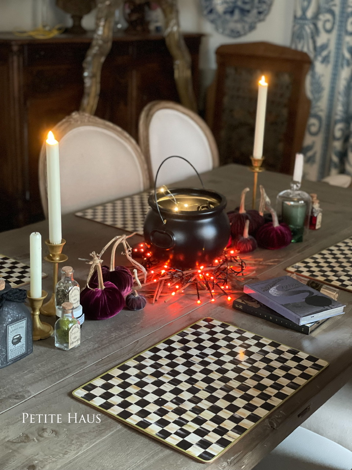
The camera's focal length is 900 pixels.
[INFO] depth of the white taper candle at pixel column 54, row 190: 1.8 metres
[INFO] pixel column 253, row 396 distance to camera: 1.7 metres
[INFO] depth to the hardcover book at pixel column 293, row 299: 2.0 metres
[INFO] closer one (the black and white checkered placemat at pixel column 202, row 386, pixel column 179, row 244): The black and white checkered placemat at pixel column 202, row 386
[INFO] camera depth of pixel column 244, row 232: 2.3 metres
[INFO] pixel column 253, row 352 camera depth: 1.8 metres
